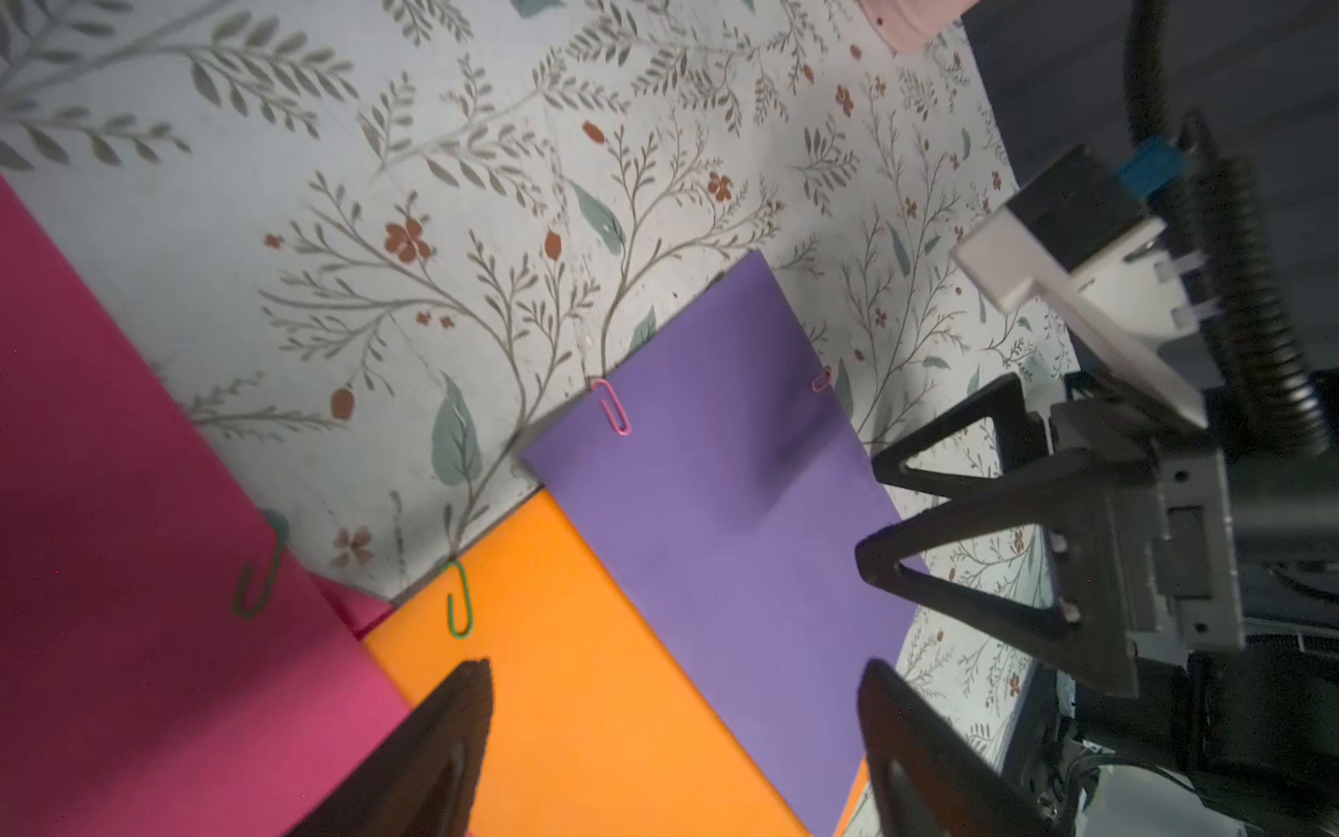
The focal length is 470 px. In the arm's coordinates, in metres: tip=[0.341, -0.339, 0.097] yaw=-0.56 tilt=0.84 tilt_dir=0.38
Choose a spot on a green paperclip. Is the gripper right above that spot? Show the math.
Green paperclip: at (459, 601)
Going straight down, the gripper lands at: (544, 614)
Error right in the picture ≈ -0.028 m
Error up in the picture ≈ 0.006 m
Picture right, in the arm's axes = (cos(yaw), sin(yaw)) = (cos(-0.56), sin(-0.56)) = (0.847, -0.531)
Picture up, in the arm's axes = (-sin(yaw), cos(yaw)) = (0.531, 0.847)
Move = error right * picture right + error up * picture up = -0.028 * (0.847, -0.531) + 0.006 * (0.531, 0.847) = (-0.021, 0.020) m
Goal = tip + move = (0.341, -0.339) + (-0.021, 0.020) = (0.320, -0.319) m
Length of the move = sqrt((-0.021)^2 + 0.020^2) = 0.029 m
Lined up (within 0.02 m)? 0.029 >= 0.02, so no
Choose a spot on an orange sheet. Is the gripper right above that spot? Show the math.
Orange sheet: at (580, 688)
Going straight down, the gripper lands at: (544, 614)
Error right in the picture ≈ 0.014 m
Error up in the picture ≈ -0.026 m
Picture right, in the arm's axes = (cos(yaw), sin(yaw)) = (cos(-0.56), sin(-0.56)) = (0.847, -0.531)
Picture up, in the arm's axes = (-sin(yaw), cos(yaw)) = (0.531, 0.847)
Move = error right * picture right + error up * picture up = 0.014 * (0.847, -0.531) + (-0.026) * (0.531, 0.847) = (-0.002, -0.029) m
Goal = tip + move = (0.341, -0.339) + (-0.002, -0.029) = (0.339, -0.368) m
Length of the move = sqrt((-0.002)^2 + (-0.029)^2) = 0.029 m
Lined up (within 0.02 m)? 0.029 >= 0.02, so no
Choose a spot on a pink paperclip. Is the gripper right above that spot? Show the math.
Pink paperclip: at (609, 412)
Going straight down, the gripper lands at: (544, 614)
Error right in the picture ≈ 0.021 m
Error up in the picture ≈ 0.066 m
Picture right, in the arm's axes = (cos(yaw), sin(yaw)) = (cos(-0.56), sin(-0.56)) = (0.847, -0.531)
Picture up, in the arm's axes = (-sin(yaw), cos(yaw)) = (0.531, 0.847)
Move = error right * picture right + error up * picture up = 0.021 * (0.847, -0.531) + 0.066 * (0.531, 0.847) = (0.053, 0.045) m
Goal = tip + move = (0.341, -0.339) + (0.053, 0.045) = (0.394, -0.294) m
Length of the move = sqrt(0.053^2 + 0.045^2) = 0.070 m
Lined up (within 0.02 m)? 0.070 >= 0.02, so no
